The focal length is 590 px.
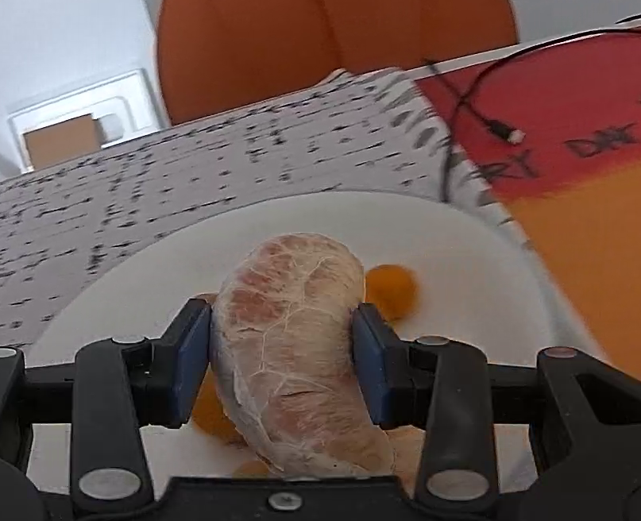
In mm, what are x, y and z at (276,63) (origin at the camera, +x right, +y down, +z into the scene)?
(-55, -251, 729)

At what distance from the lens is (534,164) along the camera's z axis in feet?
1.124

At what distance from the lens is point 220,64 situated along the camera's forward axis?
69.1 cm

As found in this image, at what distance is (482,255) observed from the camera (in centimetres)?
22.3

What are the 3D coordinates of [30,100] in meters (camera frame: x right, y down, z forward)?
(-0.886, -0.469, 1.615)

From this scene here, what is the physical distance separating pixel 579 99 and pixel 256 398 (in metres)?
0.375

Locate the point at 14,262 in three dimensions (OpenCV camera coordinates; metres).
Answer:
(-0.211, 0.007, 0.375)

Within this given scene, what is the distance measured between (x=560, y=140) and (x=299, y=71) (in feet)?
1.510

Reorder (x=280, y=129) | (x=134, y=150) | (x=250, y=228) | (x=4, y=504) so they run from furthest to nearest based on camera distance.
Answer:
(x=134, y=150)
(x=280, y=129)
(x=250, y=228)
(x=4, y=504)

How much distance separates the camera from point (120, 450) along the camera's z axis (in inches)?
2.60

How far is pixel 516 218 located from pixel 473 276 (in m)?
0.099

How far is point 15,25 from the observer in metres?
1.487

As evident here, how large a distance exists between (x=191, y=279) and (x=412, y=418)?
0.643ft

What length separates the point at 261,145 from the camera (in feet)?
1.427

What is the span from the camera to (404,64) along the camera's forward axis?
2.497ft

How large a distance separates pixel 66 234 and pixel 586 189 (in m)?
0.338

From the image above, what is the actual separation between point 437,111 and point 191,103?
1.180 ft

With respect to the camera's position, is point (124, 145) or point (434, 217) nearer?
point (434, 217)

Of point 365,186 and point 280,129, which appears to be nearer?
point 365,186

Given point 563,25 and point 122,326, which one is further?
point 563,25

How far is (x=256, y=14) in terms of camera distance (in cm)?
71.2

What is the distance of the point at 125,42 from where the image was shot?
1.578 meters

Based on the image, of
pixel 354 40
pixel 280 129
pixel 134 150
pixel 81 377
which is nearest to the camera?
pixel 81 377
